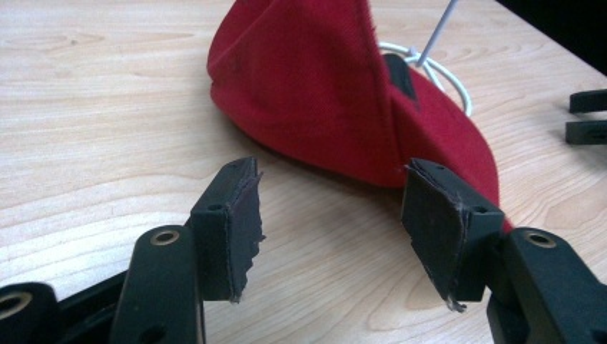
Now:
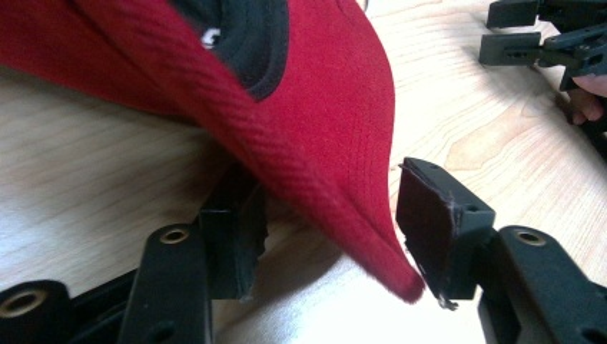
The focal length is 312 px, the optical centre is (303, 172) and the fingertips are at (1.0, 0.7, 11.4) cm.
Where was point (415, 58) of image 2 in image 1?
[509, 143]
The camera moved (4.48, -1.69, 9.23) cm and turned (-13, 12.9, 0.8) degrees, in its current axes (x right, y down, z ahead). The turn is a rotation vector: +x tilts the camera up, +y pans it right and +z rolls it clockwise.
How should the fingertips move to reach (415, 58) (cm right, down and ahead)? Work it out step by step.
In image 1: (509, 143)
Lens distortion: small
With the camera's turn undone = (509, 143) rotated by (13, -12.9, -0.8) degrees = (426, 74)
Parallax in y = 74 - 58 = 16 px
Pixels from centre = 74 - 172 = -98 px
Depth = (focal length * move down - pixels from centre * move ahead) / parallax = (312 * (-1.69) - (-98) * 9.23) / 16 = (-527.28 - (-904.54)) / 16 = 377.26 / 16 = 23.6 cm
Right of the camera = (x - centre x) * depth / focal length = (415 - 303) * 23.6 / 312 = 8.5 cm
Down from the camera = (y - centre y) * depth / focal length = (58 - 172) * 23.6 / 312 = -8.6 cm
From the fingertips = (right, down, depth) - fingertips = (8.5, -8.6, 23.6) - (1.0, 0.7, 11.4) = (7.5, -9.3, 12.2) cm
Would closing now pinch that exact spot? no
